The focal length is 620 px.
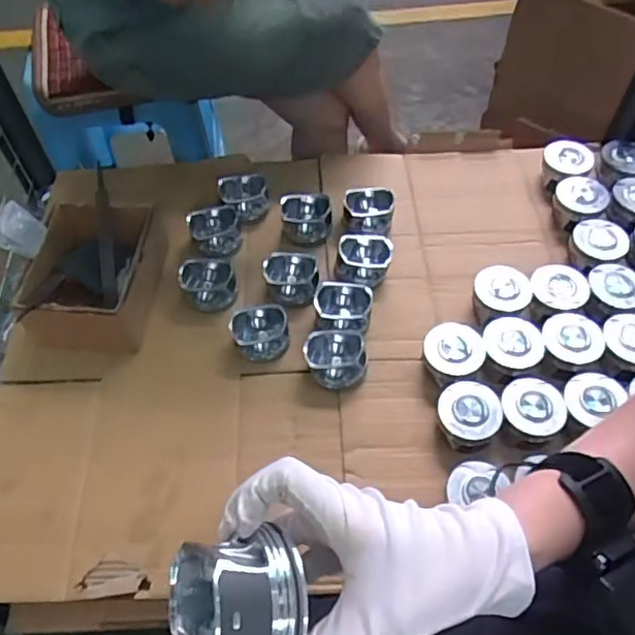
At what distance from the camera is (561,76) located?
1131 mm

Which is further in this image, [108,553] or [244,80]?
[244,80]

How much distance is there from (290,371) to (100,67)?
53.2 cm

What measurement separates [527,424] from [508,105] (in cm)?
72.0

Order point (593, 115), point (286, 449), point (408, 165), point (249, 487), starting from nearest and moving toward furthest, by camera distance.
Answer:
point (249, 487)
point (286, 449)
point (408, 165)
point (593, 115)

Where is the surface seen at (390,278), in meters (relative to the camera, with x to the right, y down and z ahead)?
(0.106, -0.056, 0.898)

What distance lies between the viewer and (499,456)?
2.459ft

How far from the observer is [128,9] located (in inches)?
31.68

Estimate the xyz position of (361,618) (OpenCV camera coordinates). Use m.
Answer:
(0.021, 0.143, 0.286)

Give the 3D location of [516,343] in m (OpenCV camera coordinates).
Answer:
(0.250, 0.033, 0.780)

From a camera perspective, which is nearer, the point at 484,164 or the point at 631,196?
the point at 631,196

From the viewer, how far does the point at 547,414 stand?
0.730 metres

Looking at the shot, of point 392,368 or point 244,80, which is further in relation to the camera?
point 244,80

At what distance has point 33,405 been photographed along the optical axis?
776 millimetres

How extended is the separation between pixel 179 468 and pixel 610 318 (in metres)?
0.580

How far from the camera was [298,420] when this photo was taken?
782 mm

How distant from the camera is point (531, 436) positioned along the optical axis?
2.374 ft

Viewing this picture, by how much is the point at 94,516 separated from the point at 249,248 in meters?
0.422

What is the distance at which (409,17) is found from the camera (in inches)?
70.75

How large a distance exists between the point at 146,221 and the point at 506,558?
69.1 centimetres

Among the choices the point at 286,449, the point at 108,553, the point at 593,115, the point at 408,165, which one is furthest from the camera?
the point at 593,115

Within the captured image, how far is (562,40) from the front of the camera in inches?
41.92

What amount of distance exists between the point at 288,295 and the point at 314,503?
0.567 m
